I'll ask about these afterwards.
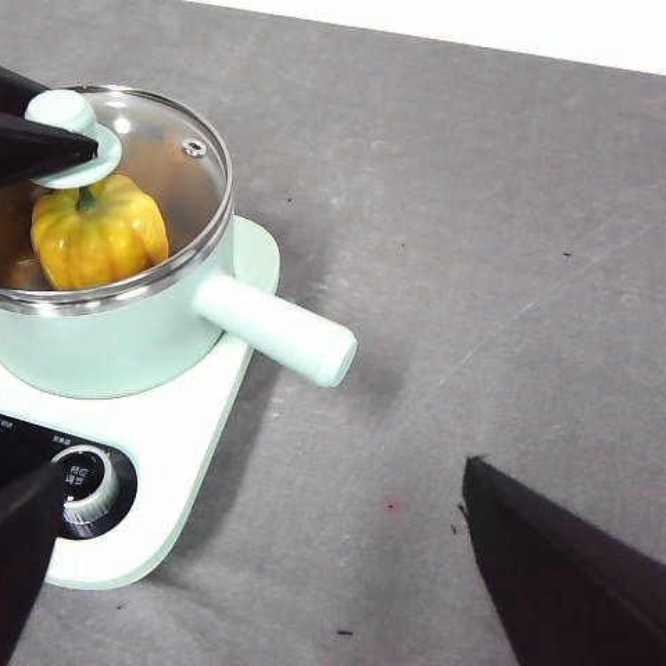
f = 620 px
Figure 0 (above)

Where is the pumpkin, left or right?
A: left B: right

A: left

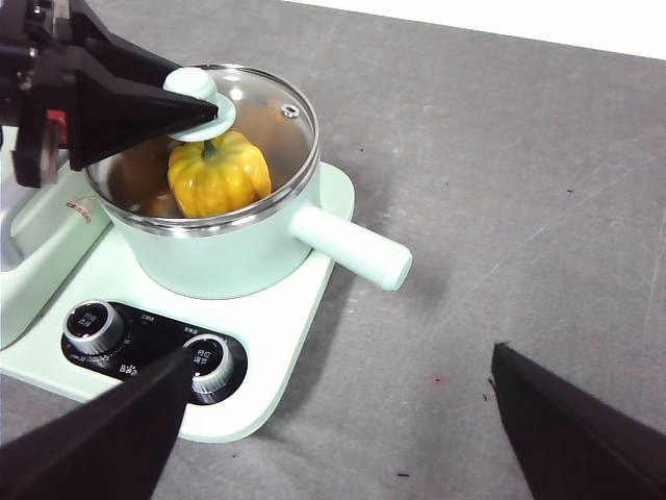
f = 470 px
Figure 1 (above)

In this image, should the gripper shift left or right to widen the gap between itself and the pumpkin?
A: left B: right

B: right

